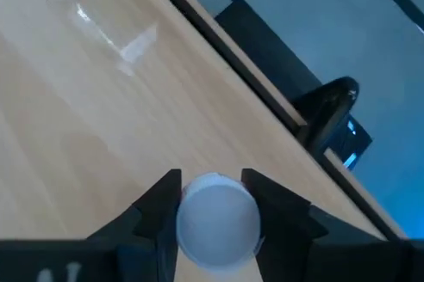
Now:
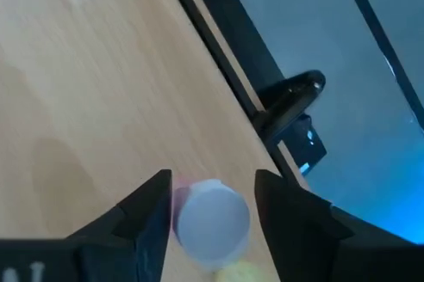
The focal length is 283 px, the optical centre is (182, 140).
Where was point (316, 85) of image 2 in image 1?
[351, 92]
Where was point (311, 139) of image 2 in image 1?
[353, 129]
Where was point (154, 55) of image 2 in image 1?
[202, 97]
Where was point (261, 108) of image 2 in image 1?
[302, 122]
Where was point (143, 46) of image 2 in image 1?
[192, 92]
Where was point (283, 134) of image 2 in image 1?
[328, 142]
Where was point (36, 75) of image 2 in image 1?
[111, 133]
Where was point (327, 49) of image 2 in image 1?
[353, 34]
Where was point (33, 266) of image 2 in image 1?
on the gripper
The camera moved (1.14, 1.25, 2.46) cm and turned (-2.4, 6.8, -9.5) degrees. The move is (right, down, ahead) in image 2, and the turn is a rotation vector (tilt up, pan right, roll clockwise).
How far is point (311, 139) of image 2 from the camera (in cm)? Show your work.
Match in image 1: (353, 129)
Lens distortion: small
Without the rotation = (353, 129) rotated by (2.4, -6.8, 9.5) degrees = (311, 142)
Shift in y = 142 - 139 = 3 px, too small to triangulate
Depth by eye ≈ 66.1 cm
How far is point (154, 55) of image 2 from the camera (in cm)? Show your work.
Match in image 1: (202, 97)
Lens distortion: small
Without the rotation = (202, 97) rotated by (2.4, -6.8, 9.5) degrees = (176, 86)
Shift in y = 86 - 55 = 31 px
Pixels from centre = 86 - 140 = -54 px
Depth = (focal length * move down - pixels from centre * move ahead) / shift = (283 * 1.25 - (-54) * 2.46) / 31 = (353.75 - (-132.84)) / 31 = 486.59 / 31 = 15.7 cm
